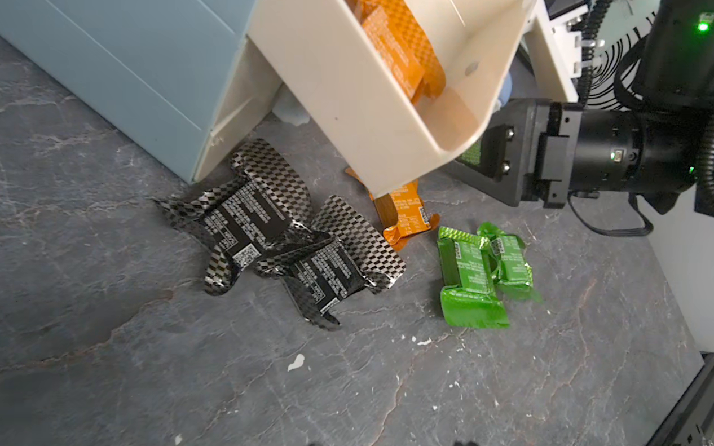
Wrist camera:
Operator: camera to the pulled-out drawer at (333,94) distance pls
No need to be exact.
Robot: around 14 cm
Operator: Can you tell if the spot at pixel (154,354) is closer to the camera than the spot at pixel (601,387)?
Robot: yes
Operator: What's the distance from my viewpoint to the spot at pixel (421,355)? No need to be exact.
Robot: around 26 cm
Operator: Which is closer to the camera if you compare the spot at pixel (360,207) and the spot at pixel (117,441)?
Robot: the spot at pixel (117,441)
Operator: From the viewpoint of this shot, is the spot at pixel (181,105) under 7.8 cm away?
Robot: no
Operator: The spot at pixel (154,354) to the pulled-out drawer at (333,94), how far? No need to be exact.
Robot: around 14 cm
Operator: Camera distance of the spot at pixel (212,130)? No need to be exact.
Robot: around 18 cm
